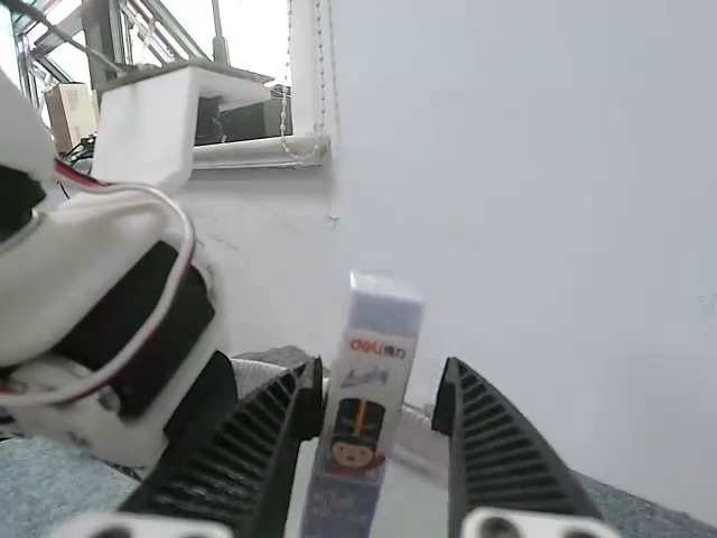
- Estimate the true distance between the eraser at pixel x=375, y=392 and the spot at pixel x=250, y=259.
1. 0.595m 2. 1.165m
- 1. 0.595m
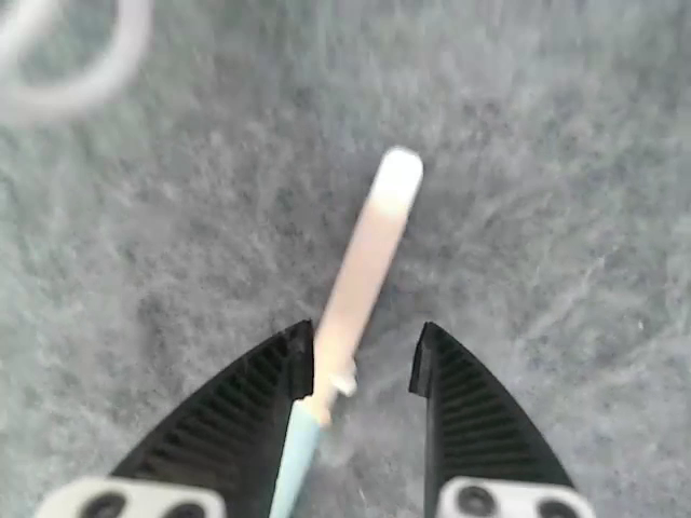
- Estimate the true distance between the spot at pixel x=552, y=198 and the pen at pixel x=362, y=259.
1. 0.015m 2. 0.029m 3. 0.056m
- 3. 0.056m
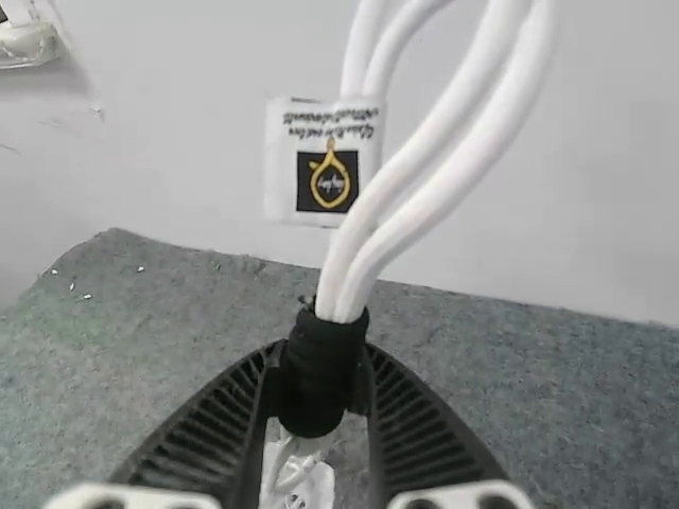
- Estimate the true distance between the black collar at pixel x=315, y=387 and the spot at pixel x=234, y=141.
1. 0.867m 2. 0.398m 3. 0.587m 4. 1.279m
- 2. 0.398m
